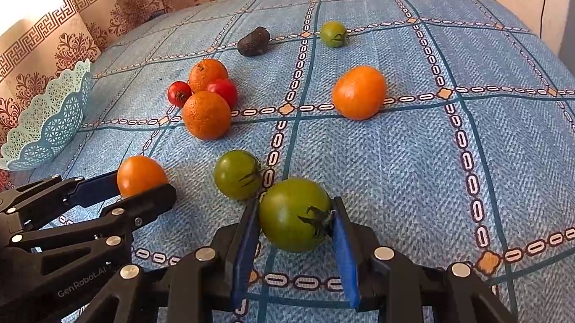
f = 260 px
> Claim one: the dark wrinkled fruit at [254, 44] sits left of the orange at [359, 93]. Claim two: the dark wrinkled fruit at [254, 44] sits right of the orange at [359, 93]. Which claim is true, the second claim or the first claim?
The first claim.
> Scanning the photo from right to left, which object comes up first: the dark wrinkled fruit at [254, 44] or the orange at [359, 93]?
The orange.
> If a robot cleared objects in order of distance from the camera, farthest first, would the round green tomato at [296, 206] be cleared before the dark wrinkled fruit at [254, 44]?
No.
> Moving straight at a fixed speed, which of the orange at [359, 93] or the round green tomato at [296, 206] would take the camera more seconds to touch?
The orange.
